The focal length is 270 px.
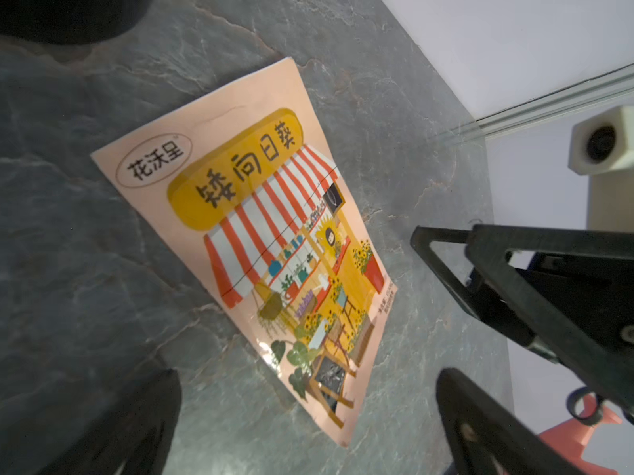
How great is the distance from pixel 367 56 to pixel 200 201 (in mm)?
200

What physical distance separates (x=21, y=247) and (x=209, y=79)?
0.09 metres

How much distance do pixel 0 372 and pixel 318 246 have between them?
0.418 ft

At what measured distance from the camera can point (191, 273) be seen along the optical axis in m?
0.10

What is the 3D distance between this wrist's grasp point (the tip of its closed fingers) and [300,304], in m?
0.05

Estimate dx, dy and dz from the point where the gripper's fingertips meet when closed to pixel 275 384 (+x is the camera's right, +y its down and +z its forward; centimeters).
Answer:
(-1.5, 1.7, 3.4)

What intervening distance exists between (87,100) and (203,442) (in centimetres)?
12.3

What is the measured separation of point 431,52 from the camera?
0.36m

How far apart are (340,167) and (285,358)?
0.12 meters

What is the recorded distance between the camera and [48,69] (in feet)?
0.26

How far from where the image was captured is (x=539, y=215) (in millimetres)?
520

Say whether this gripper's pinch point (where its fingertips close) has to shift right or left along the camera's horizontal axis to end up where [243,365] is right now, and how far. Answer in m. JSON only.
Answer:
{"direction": "left", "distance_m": 0.028}

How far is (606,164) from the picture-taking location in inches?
5.34

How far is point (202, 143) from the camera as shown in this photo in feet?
0.36

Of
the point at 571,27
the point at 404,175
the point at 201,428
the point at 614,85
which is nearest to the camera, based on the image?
the point at 201,428

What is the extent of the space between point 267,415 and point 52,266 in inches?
4.01

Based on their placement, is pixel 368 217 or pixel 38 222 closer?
pixel 38 222

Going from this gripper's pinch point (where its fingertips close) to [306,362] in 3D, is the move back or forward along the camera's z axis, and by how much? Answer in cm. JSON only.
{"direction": "forward", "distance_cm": 4.8}

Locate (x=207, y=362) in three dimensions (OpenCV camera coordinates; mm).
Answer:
(-45, 47, 106)

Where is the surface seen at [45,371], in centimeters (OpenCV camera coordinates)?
(-7.7, 3.6, 7.2)

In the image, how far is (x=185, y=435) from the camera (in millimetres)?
97

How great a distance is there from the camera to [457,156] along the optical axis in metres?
0.40

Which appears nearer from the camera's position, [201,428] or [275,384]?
[201,428]

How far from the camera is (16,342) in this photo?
0.07 metres

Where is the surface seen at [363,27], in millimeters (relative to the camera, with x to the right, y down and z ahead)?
(39, -168, 228)

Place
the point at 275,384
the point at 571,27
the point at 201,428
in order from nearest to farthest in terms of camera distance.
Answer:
1. the point at 201,428
2. the point at 275,384
3. the point at 571,27

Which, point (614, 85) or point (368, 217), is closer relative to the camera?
point (368, 217)
